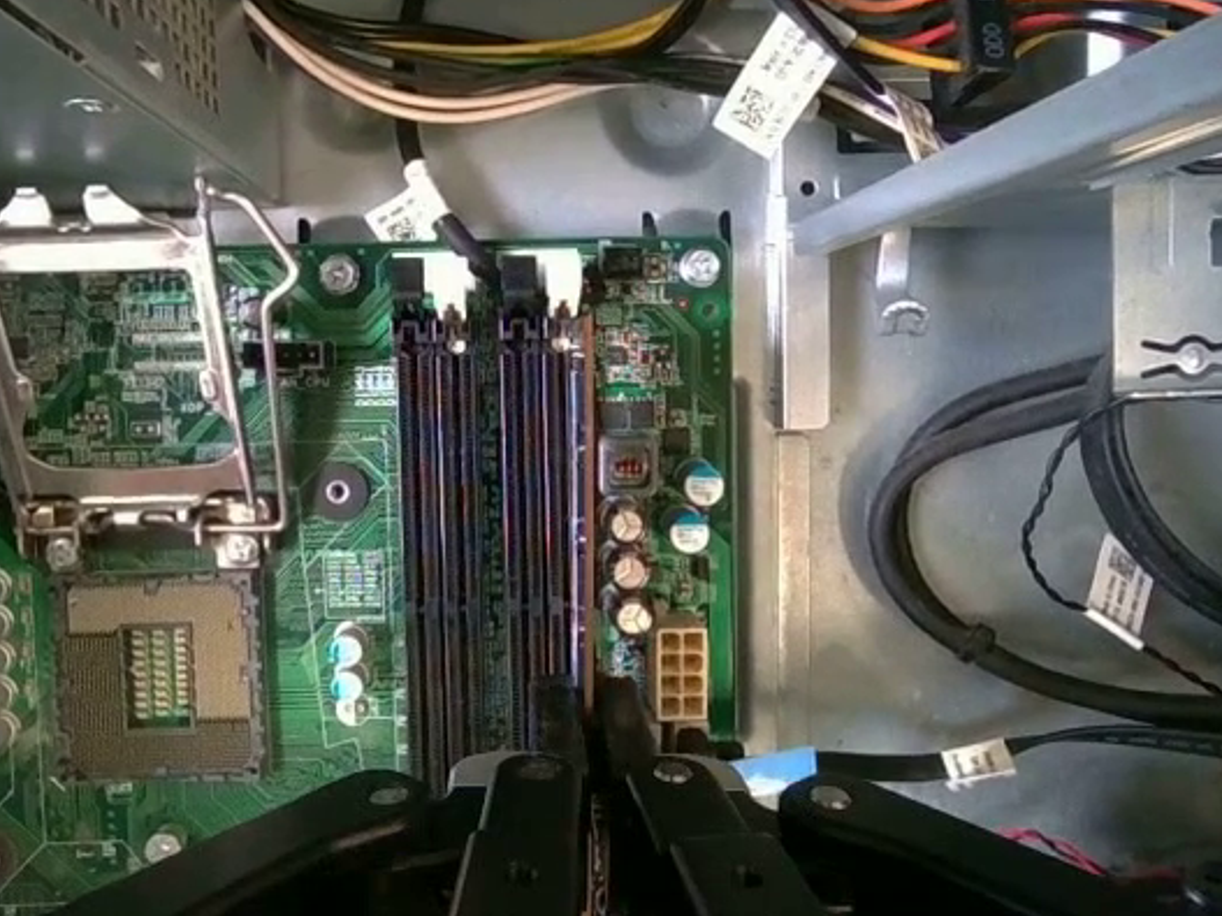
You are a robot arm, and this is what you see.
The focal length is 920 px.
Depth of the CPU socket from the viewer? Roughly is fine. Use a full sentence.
The CPU socket has a depth from the camera of 7in.
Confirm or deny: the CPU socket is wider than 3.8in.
no
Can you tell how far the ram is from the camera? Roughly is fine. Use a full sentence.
The ram has a depth from the camera of 7in.
